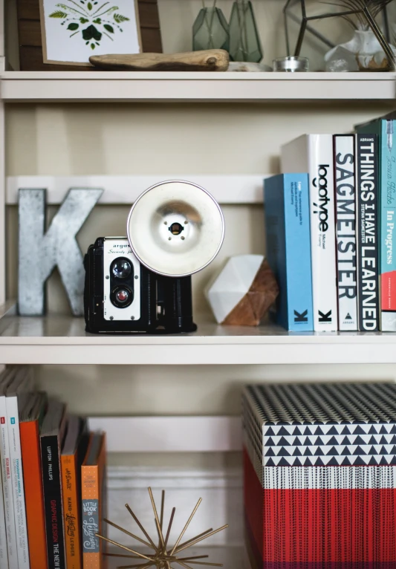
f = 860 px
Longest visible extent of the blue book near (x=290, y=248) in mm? 192 mm
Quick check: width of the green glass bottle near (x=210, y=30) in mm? 47 mm
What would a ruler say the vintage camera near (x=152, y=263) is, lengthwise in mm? 207 mm
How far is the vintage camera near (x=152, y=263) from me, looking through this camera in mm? 1008 mm
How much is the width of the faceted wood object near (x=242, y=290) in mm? 101 mm
